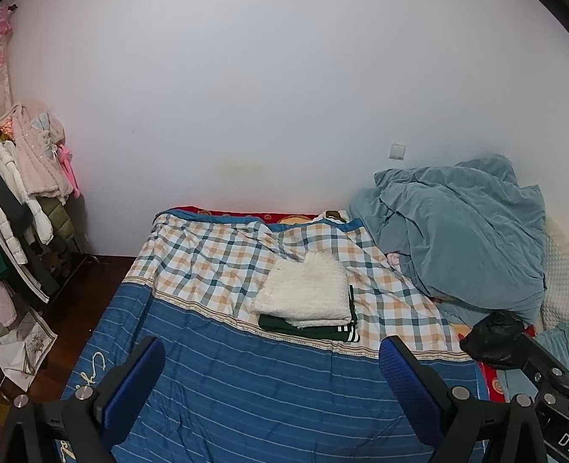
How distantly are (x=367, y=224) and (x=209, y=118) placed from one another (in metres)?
0.831

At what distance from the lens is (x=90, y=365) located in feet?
1.871

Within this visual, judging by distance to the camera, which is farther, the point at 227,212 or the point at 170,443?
the point at 227,212

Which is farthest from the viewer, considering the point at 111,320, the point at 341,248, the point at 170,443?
the point at 341,248

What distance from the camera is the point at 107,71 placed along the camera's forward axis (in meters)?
0.894

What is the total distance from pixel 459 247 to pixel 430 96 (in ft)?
2.207

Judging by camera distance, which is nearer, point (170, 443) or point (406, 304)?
point (170, 443)

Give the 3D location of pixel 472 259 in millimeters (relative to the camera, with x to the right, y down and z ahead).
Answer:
(642, 74, 718)

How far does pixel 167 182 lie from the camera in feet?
4.180

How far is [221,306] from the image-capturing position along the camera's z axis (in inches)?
32.99

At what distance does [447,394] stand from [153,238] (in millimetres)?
1233

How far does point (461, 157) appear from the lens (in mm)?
1044

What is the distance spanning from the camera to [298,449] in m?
0.458

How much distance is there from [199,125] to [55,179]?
903 millimetres

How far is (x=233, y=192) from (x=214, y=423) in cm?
104.0

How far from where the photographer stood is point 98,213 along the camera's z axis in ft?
4.573

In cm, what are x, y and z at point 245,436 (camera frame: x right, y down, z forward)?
(-8.8, 48.9, 48.0)

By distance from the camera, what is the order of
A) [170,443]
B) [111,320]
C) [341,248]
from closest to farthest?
[170,443], [111,320], [341,248]

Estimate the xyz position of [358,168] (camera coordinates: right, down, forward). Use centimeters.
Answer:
(34.9, -30.0, 116.9)

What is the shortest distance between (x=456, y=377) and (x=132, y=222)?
1.774 metres

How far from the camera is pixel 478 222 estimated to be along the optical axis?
75.8 cm

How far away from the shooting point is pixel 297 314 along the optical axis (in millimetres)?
713

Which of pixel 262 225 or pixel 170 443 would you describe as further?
pixel 262 225
